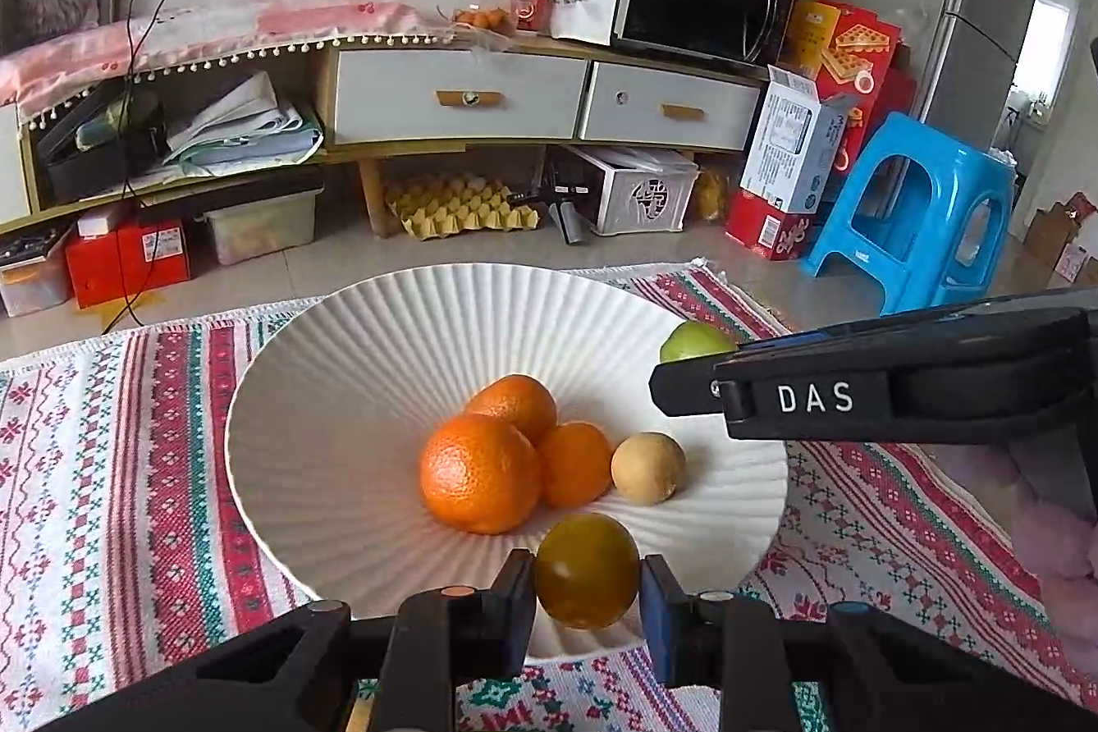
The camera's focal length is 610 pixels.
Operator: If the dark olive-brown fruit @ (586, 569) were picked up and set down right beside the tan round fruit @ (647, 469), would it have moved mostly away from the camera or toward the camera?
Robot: away from the camera
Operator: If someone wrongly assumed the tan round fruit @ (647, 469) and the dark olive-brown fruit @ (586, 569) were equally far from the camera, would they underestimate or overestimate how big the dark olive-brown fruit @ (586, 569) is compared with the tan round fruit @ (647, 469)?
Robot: overestimate
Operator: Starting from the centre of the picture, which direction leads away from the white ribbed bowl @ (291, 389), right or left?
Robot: right
